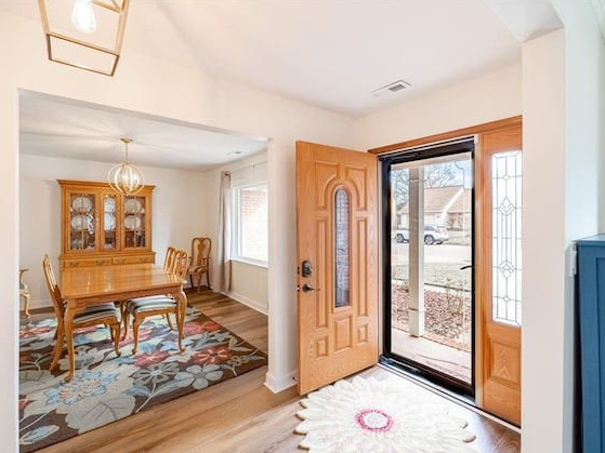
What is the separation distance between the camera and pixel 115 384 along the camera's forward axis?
8.27 ft

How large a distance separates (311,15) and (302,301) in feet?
6.25

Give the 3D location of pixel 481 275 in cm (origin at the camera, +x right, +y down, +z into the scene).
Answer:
(136, 37, 220)

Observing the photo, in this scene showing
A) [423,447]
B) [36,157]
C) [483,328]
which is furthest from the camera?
[36,157]

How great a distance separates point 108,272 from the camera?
3.68m

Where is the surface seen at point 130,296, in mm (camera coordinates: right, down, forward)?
(-1726, 706, 2876)

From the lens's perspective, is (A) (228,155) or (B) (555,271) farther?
(A) (228,155)

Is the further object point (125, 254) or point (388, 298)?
point (125, 254)

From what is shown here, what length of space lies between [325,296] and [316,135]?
1.50m

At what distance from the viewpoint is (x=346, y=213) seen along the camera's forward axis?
8.68 ft

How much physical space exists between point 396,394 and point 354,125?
2.55 m

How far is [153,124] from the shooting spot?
3087mm

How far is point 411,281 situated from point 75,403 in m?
3.40

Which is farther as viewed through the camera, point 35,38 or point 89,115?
point 89,115

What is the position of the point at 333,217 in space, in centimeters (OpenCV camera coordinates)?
(28, -8, 256)

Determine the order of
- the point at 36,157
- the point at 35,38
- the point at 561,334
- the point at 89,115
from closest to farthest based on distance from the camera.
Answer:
the point at 561,334 → the point at 35,38 → the point at 89,115 → the point at 36,157

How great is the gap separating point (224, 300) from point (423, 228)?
12.0ft

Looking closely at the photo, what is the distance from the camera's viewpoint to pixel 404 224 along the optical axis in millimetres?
3386

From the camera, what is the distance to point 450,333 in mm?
3339

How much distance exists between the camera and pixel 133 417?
2.13 metres

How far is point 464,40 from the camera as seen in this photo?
1.70 m

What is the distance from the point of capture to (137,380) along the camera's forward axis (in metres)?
2.60

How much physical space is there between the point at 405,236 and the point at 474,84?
171 centimetres
